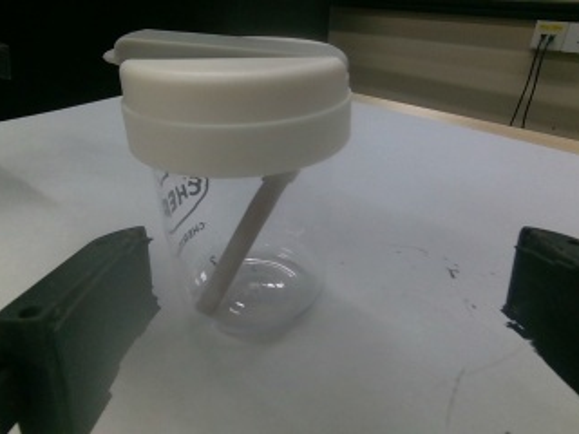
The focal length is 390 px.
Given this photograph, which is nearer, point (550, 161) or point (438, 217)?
point (438, 217)

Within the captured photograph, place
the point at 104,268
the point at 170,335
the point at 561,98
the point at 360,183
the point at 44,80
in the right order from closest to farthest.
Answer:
the point at 104,268, the point at 170,335, the point at 360,183, the point at 44,80, the point at 561,98

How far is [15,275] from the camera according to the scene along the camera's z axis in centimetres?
21.4

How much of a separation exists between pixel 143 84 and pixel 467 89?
58.10 inches

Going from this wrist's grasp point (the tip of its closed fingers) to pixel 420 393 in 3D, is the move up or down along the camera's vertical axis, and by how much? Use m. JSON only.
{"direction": "down", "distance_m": 0.062}

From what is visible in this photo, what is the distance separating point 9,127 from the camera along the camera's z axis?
0.42 meters

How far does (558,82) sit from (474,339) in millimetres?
1370

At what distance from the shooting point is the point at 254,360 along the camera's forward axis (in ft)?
0.55

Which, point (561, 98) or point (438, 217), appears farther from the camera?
point (561, 98)

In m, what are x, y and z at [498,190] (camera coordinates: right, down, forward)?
(0.154, -0.019, 0.288)

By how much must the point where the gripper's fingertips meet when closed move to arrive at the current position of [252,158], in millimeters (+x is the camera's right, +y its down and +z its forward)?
(-21, -24, 4)

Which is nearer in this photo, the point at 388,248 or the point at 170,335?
the point at 170,335

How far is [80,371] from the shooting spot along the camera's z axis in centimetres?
6.4

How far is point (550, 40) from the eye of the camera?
1.17m

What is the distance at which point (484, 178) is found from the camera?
304 millimetres

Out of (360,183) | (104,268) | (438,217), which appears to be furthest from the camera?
(360,183)

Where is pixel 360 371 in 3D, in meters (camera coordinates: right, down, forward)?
(0.029, 0.063, 0.161)

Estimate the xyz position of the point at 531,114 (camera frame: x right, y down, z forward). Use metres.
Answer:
(0.804, -0.340, 1.293)

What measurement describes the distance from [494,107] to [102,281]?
1.52 metres

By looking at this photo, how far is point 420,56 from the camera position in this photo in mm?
1404

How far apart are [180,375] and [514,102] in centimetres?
146.4

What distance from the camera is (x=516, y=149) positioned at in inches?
13.85

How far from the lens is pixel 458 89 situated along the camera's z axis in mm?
1381

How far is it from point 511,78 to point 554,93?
0.14m

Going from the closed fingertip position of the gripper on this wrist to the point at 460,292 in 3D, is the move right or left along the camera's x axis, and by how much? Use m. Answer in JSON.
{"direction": "right", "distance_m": 0.077}

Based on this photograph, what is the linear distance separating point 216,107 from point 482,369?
14.6 centimetres

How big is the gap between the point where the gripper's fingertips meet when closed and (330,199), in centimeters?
17.1
